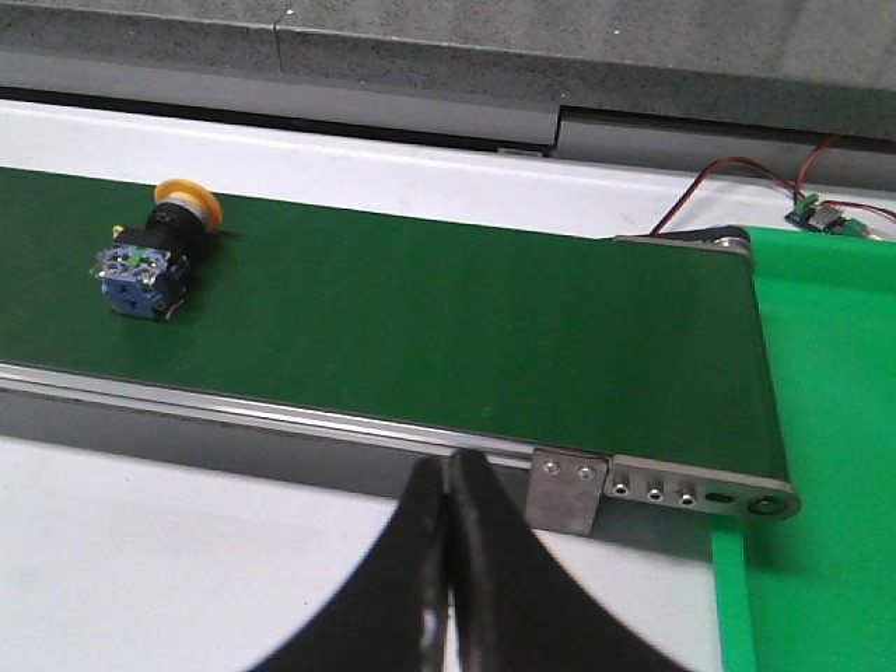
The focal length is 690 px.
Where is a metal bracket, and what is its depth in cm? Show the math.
Position in the image: (567, 479)
Edge pixels: (530, 485), (599, 497)
Size in the image = √((599 - 530)² + (497 - 485)²) = 70 px
Physical size ≈ 3.2 cm
Distance from the camera = focal length · physical size / size in the image = 690 · 3.2 / 70 = 31.5 cm
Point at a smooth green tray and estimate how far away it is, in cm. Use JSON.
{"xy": [816, 580], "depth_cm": 33.3}
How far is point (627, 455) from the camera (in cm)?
30.4
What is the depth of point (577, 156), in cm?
57.9
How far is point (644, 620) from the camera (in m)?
0.324
